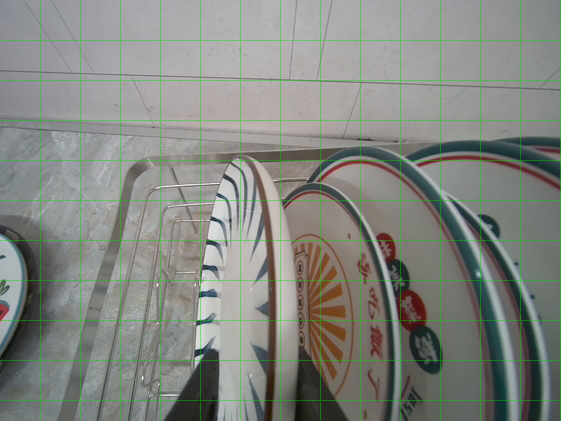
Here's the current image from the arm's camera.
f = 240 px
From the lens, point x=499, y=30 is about 11.8 inches away.
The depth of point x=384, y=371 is 3.9 inches.
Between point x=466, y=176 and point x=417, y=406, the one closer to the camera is point x=417, y=406.
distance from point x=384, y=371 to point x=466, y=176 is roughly 4.5 inches
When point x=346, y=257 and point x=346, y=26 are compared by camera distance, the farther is point x=346, y=26.
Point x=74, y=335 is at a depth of 9.1 inches.
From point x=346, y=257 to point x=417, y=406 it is 2.8 inches.
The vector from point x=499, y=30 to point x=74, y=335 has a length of 22.2 inches.
